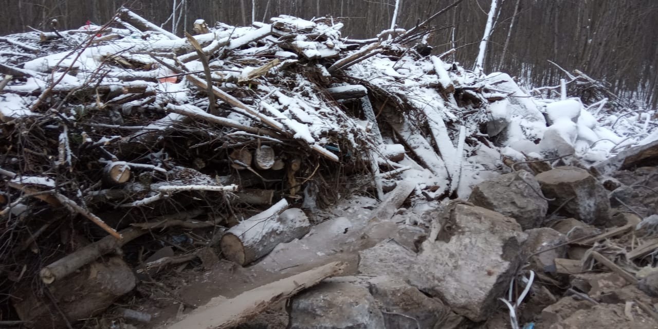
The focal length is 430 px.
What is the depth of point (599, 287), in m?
2.721
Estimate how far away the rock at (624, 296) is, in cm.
252.9
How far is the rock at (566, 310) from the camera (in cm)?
262.1
